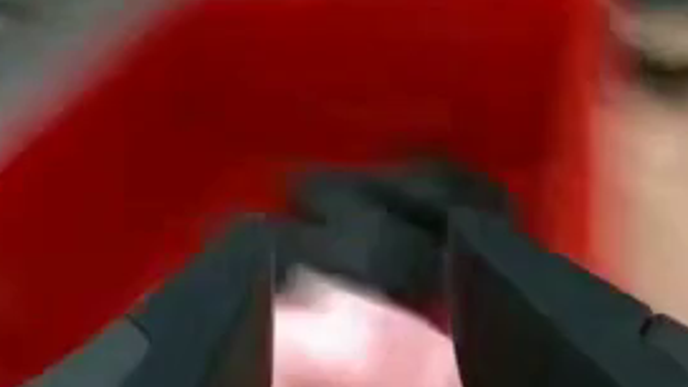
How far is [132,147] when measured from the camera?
2.562 feet

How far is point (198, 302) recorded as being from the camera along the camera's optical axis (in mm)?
79

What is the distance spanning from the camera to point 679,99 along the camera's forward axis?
2.916 feet

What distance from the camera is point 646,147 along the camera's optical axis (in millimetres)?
823

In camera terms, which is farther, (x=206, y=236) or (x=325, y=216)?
(x=206, y=236)

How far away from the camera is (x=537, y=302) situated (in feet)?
0.26

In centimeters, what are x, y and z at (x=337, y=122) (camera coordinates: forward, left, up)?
(87.8, 0.8, 7.7)

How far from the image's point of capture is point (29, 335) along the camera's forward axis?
639mm

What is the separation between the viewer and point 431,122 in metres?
0.85

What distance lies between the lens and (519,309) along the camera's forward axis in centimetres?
8.2

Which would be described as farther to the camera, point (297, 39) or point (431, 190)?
point (297, 39)

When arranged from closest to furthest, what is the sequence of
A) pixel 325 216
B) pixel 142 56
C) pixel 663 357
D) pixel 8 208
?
pixel 663 357 → pixel 8 208 → pixel 325 216 → pixel 142 56

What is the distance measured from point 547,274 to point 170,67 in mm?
801

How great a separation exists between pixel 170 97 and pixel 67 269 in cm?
23.9

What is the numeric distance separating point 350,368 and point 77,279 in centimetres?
26.9

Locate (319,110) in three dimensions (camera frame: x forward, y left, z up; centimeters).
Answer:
(87.6, 2.7, 9.1)

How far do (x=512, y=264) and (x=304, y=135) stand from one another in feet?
2.67

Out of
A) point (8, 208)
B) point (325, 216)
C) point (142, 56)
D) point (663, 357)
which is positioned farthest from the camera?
point (142, 56)

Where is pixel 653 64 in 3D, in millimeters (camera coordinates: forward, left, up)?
(929, -345, 146)

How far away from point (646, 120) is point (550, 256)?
0.83 m

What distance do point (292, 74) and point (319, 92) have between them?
0.114 feet

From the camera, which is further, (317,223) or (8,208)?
(317,223)

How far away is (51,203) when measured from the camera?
2.174 feet
